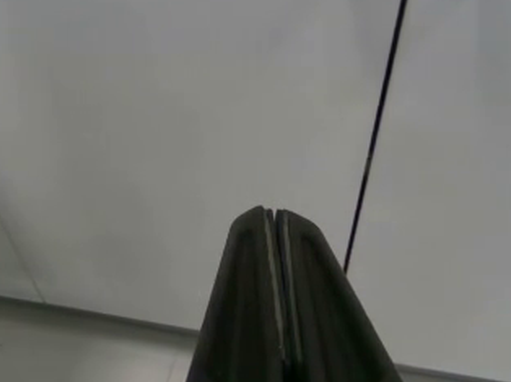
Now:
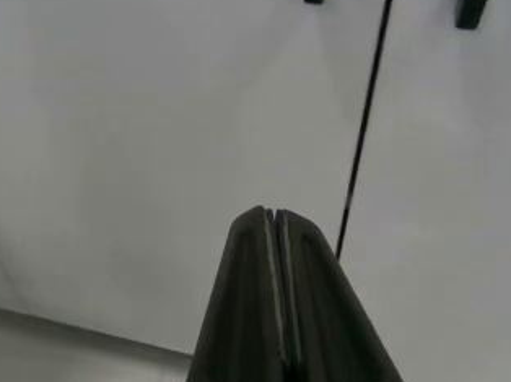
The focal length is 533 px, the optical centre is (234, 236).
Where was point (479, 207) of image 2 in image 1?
[492, 163]
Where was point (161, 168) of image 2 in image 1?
[187, 143]
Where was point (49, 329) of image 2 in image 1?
[61, 319]
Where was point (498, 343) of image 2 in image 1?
[508, 297]
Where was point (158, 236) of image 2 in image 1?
[180, 213]
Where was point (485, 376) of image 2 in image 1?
[495, 331]
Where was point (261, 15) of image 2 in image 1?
out of view
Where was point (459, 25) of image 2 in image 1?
out of view
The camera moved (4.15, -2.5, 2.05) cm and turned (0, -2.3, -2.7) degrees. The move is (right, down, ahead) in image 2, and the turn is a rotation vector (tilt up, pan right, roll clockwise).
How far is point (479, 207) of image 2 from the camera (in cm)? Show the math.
Match in image 1: (492, 163)
Lens distortion: small
Corrected for the turn = (492, 163) rotated by (0, 2.3, 2.7) degrees = (522, 174)
Disparity in x = 522 - 479 = 43 px
Pixels from centre = 522 - 234 = 288 px
Depth = (focal length × move right - pixels from centre × move ahead) / disparity = (533 × 4.15 - 288 × 2.05) / 43 = (2211.95 - 590.4) / 43 = 1621.55 / 43 = 37.7 cm
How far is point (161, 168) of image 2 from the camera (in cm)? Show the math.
Match in image 1: (187, 143)
Lens distortion: small
Corrected for the turn = (187, 143) rotated by (0, 2.3, 2.7) degrees = (213, 142)
Disparity in x = 213 - 161 = 52 px
Pixels from centre = 213 - 234 = -21 px
Depth = (focal length × move right - pixels from centre × move ahead) / disparity = (533 × 4.15 - (-21) × 2.05) / 52 = (2211.95 - (-43.05)) / 52 = 2255 / 52 = 43.4 cm
